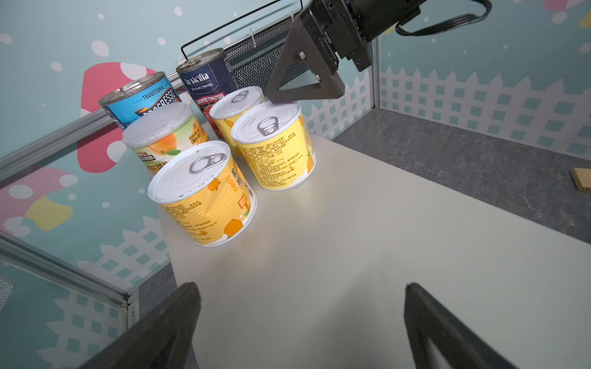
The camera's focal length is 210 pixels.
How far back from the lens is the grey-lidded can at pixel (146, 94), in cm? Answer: Looks like 24.9 centimeters.
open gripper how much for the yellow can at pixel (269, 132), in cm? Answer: 6.8 centimeters wide.
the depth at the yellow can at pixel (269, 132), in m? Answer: Estimated at 0.190 meters.
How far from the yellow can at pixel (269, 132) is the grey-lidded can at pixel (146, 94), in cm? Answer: My estimate is 17.7 centimeters.
